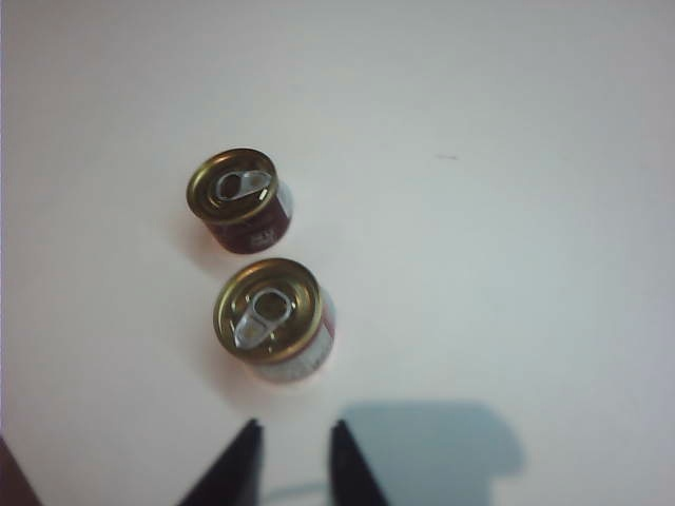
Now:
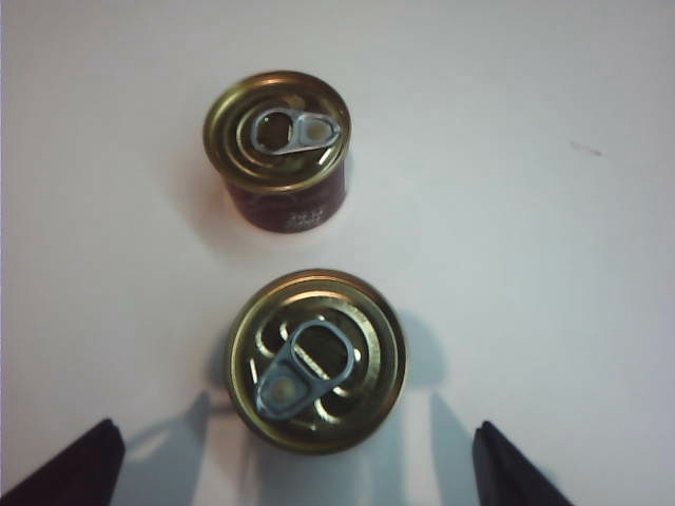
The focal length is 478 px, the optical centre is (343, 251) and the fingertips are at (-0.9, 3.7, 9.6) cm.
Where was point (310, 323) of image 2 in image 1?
[263, 292]
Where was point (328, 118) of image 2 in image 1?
[262, 171]
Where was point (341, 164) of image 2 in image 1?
[275, 197]
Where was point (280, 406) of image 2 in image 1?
[249, 340]
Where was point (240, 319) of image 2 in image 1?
[221, 296]
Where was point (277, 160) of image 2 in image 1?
[234, 203]
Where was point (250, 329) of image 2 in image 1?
[227, 302]
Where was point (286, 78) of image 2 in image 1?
[233, 154]
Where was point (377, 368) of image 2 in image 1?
[305, 308]
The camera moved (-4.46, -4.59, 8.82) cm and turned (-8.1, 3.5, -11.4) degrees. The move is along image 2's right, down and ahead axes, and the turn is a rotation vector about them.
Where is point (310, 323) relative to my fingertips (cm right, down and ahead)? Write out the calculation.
In image 1: (263, 292)
Lens distortion: small
Corrected for the turn = (263, 292) rotated by (8.1, -3.5, 11.4) degrees = (233, 205)
Disparity in y = 205 − 323 = -118 px
Pixels from centre = 205 − 251 = -46 px
Depth = (focal length × move down − pixels from centre × move ahead) / disparity = (478 × (-4.59) − (-46) × 8.82) / (-118) = (-2194.02 − (-405.72)) / (-118) = -1788.3 / (-118) = 15.2 cm
Right of the camera = (x − centre x) × depth / focal length = (310 − 343) × 15.2 / 478 = -1.0 cm
Down from the camera = (y − centre y) × depth / focal length = (323 − 251) × 15.2 / 478 = 2.3 cm
Offset = (right, down, depth) − fingertips = (-1.0, 2.3, 15.2) − (-0.9, 3.7, 9.6) = (-0.1, -1.4, 5.6) cm
Between the fingers? no
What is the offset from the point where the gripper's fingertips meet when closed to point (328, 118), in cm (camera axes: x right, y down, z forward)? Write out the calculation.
In image 1: (262, 171)
Lens distortion: small
Corrected for the turn = (262, 171) rotated by (8.1, -3.5, 11.4) degrees = (253, 80)
Disparity in x = 253 − 328 = -75 px
Pixels from centre = 253 − 343 = -90 px
Depth = (focal length × move right − pixels from centre × move ahead) / disparity = (478 × (-4.46) − (-90) × 8.82) / (-75) = (-2131.88 − (-793.8)) / (-75) = -1338.08 / (-75) = 17.8 cm
Right of the camera = (x − centre x) × depth / focal length = (328 − 343) × 17.8 / 478 = -0.6 cm
Down from the camera = (y − centre y) × depth / focal length = (118 − 251) × 17.8 / 478 = -5.0 cm
Offset = (right, down, depth) − fingertips = (-0.6, -5.0, 17.8) − (-0.9, 3.7, 9.6) = (0.3, -8.7, 8.2) cm
Between the fingers? no
